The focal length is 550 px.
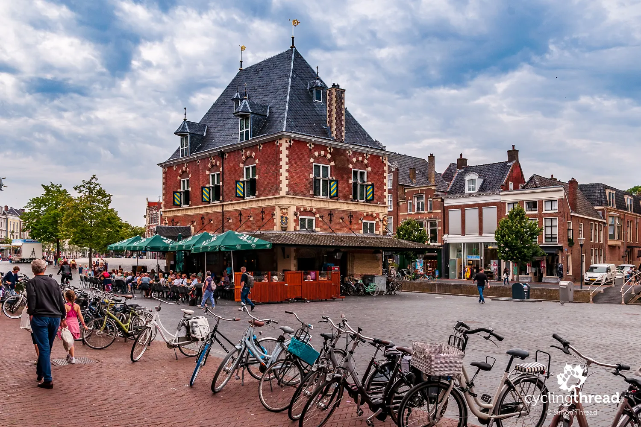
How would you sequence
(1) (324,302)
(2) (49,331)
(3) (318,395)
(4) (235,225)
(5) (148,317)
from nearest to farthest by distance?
(3) (318,395) < (2) (49,331) < (5) (148,317) < (1) (324,302) < (4) (235,225)

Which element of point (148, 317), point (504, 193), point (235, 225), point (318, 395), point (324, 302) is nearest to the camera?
point (318, 395)

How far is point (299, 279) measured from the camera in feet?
76.1

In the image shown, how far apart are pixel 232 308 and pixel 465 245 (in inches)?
1282

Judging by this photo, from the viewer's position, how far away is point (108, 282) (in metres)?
24.2

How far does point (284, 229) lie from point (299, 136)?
4.84 metres

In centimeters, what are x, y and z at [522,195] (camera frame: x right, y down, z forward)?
(1632, -147, 4425)

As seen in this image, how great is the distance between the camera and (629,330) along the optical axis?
14.7m

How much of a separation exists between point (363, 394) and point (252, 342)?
80.1 inches

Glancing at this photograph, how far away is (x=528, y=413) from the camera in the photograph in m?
5.63

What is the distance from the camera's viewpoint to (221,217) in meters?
31.7

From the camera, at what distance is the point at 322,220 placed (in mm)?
29359

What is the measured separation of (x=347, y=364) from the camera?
20.2ft

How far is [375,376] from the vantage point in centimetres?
630

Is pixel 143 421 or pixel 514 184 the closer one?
pixel 143 421

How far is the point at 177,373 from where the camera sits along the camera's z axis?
851 cm

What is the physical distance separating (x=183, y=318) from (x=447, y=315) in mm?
11209

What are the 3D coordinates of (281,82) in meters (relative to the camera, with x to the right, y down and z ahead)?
(-2.25, -7.55, 31.55)

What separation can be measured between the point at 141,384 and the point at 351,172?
2382 cm

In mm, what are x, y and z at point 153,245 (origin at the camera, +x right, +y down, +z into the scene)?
(-7987, 1520, 26141)

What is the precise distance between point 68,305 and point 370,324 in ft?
27.0

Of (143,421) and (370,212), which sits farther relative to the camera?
(370,212)

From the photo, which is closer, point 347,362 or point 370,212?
point 347,362
